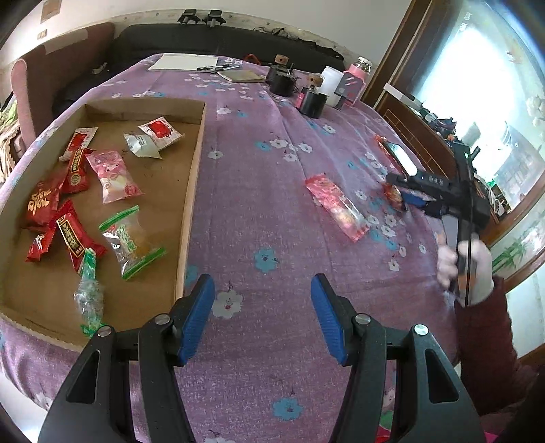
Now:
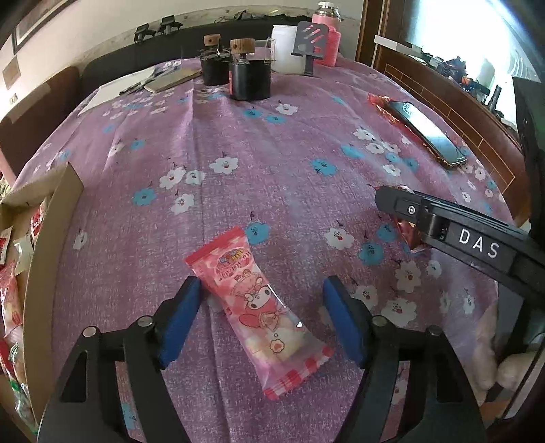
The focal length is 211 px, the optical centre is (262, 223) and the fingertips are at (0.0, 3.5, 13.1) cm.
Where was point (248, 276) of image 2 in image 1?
[336, 190]
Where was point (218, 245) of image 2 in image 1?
[316, 178]
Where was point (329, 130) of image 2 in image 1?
[353, 148]
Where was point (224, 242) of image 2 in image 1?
[318, 178]
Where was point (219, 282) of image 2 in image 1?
[324, 190]
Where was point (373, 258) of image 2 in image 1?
[375, 207]
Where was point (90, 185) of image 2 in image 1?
[210, 125]
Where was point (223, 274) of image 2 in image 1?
[324, 188]
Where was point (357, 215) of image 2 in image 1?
[367, 189]
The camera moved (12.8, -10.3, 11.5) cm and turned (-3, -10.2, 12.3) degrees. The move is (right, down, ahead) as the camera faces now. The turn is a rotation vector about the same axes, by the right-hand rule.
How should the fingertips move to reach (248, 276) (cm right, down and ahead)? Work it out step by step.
In image 1: (336, 190)
Lens distortion: small
Corrected for the turn = (336, 190) rotated by (3, 10.2, -12.3) degrees = (371, 155)
Disparity in x = 371 − 248 = 123 px
Pixels from centre = 371 − 262 = 109 px
Depth = (focal length × move right − pixels from centre × move ahead) / disparity = (211 × 12.8 − 109 × 11.5) / 123 = (2700.8 − 1253.5) / 123 = 1447.3 / 123 = 11.8 cm
Right of the camera = (x − centre x) × depth / focal length = (248 − 262) × 11.8 / 211 = -0.8 cm
Down from the camera = (y − centre y) × depth / focal length = (276 − 223) × 11.8 / 211 = 3.0 cm
Offset = (right, down, depth) − fingertips = (-0.8, 3.0, 11.8) − (0.0, 3.5, 13.1) = (-0.8, -0.5, -1.3) cm
Between the fingers? yes
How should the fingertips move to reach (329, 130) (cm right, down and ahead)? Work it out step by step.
In image 1: (353, 148)
Lens distortion: too large to triangulate
Depth ≈ 21.6 cm
Right of the camera ≈ 7.7 cm
Down from the camera ≈ -10.7 cm
Offset = (right, down, depth) − fingertips = (7.7, -10.7, 21.6) − (0.0, 3.5, 13.1) = (7.7, -14.2, 8.5) cm
Between the fingers? no
